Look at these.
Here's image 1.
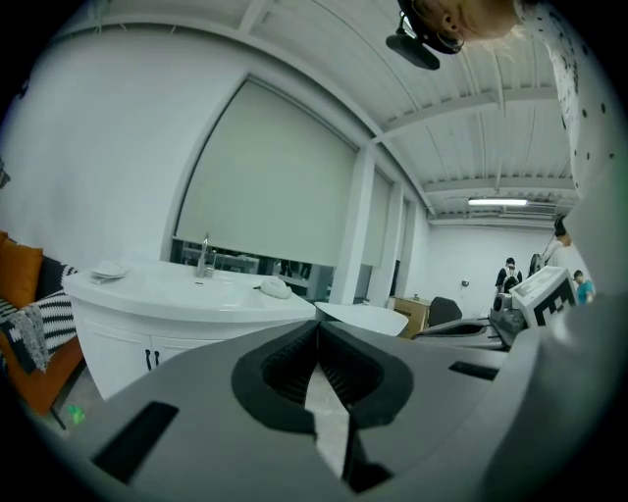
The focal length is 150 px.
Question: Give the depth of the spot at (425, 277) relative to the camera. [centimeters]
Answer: roughly 355 centimetres

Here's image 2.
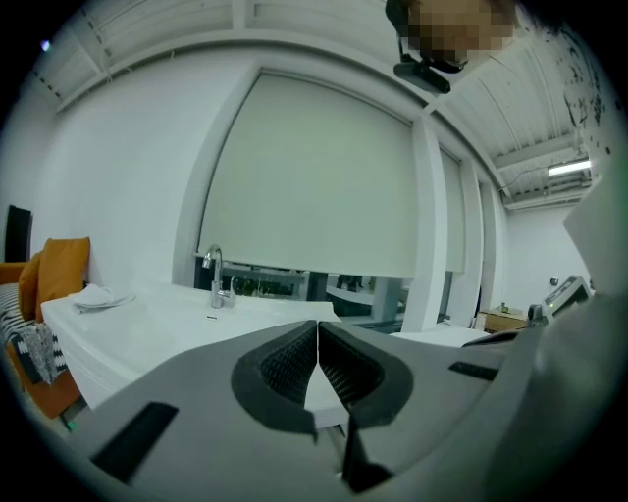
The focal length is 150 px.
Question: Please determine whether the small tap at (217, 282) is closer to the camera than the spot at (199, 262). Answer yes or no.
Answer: yes

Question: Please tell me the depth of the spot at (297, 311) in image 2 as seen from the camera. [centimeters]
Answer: roughly 60 centimetres

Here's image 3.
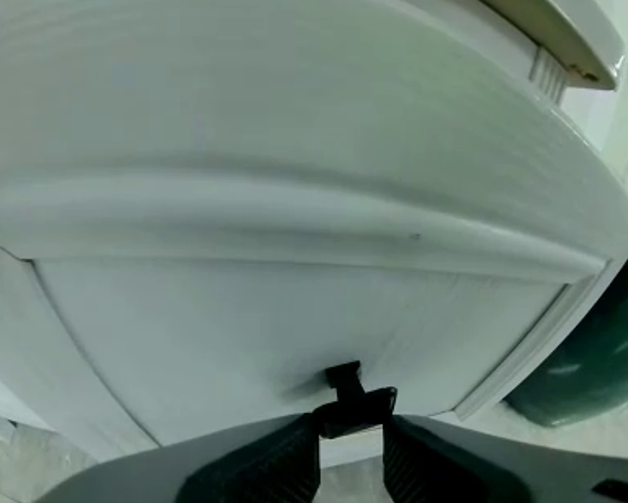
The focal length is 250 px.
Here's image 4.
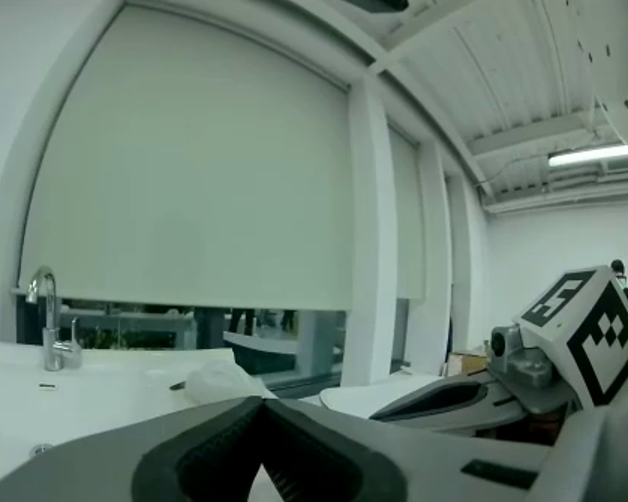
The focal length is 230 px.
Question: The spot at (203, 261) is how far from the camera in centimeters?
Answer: roughly 80 centimetres

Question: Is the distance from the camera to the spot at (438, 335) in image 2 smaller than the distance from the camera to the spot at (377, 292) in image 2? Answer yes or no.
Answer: yes

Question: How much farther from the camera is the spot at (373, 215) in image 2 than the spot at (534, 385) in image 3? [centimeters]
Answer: 48 centimetres

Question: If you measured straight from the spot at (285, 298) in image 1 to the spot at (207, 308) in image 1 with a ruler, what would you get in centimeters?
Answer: roughly 43 centimetres

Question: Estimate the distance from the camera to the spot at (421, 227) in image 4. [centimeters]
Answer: roughly 210 centimetres

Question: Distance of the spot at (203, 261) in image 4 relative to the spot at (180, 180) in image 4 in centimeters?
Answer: roughly 34 centimetres

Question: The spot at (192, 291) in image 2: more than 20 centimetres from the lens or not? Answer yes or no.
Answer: yes

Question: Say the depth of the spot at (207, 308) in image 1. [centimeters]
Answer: roughly 39 centimetres

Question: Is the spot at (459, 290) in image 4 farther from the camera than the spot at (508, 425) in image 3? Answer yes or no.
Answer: yes

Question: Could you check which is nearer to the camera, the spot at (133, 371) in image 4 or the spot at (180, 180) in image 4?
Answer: the spot at (133, 371) in image 4

